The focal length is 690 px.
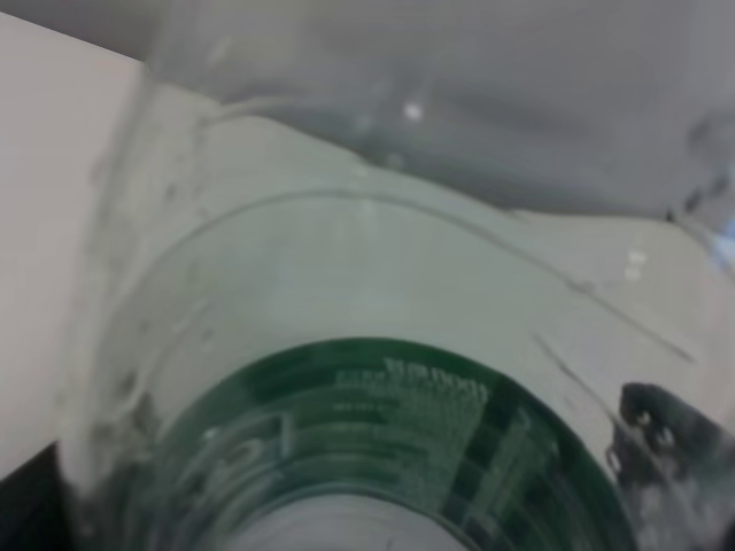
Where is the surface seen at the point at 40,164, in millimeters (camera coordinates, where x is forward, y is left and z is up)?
(214, 99, 35)

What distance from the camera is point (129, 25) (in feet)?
0.927

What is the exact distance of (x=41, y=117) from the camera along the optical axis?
23.1 cm

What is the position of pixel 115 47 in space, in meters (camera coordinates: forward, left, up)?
(0.284, 0.101, 0.094)

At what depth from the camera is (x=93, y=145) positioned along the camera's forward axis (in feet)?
0.742

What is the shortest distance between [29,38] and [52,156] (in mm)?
76

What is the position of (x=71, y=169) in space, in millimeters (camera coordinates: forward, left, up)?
(215, 90, 34)

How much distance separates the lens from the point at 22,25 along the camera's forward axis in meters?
0.269

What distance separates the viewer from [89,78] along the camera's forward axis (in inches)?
9.99

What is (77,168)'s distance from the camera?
216 millimetres

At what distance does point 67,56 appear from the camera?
26.2 cm

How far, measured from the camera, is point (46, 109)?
0.235 m

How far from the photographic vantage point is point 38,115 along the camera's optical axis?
231mm
